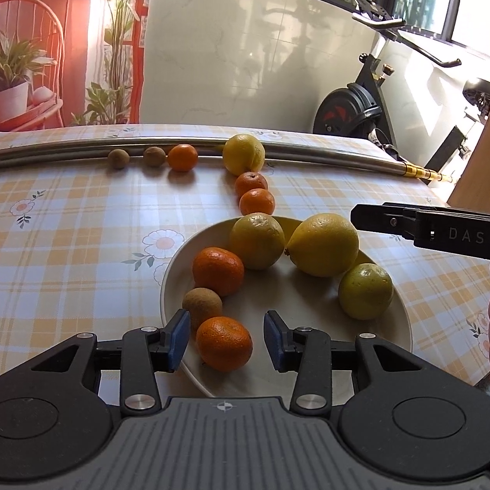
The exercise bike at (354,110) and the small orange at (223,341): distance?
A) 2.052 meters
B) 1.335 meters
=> B
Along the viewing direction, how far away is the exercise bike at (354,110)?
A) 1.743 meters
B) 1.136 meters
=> B
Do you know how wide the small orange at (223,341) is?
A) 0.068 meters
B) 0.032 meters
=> B
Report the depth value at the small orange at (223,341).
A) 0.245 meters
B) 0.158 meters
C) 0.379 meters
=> B
